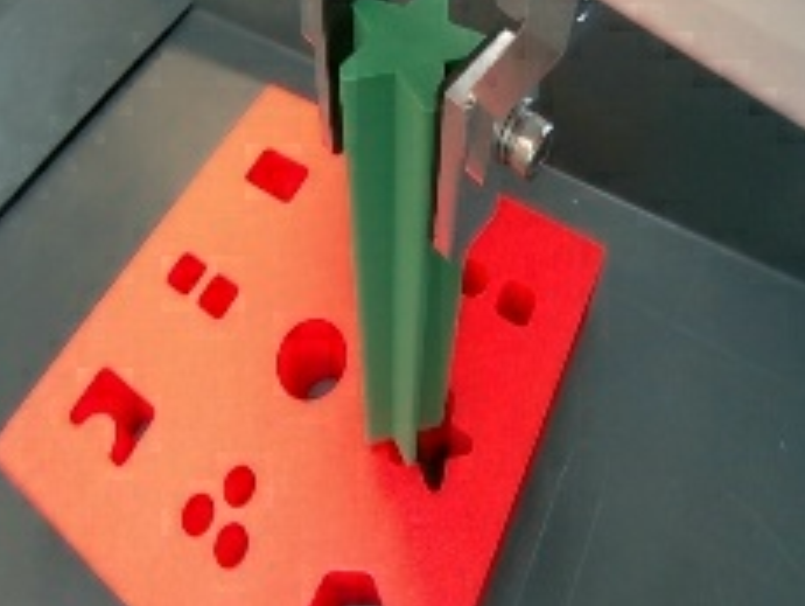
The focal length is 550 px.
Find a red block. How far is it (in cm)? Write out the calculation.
Position in the image: (201, 443)
Opposite edges: (85, 324), (500, 525)
Size in pixels = √((500 - 85)² + (525 - 324)²) = 461 px
Actual size ≈ 23.0 cm
Depth = focal length · actual size / size in pixels = 550 · 23.0 / 461 = 27.4 cm
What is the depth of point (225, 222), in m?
0.32
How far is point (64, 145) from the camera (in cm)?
44.4
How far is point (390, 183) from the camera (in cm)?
14.4
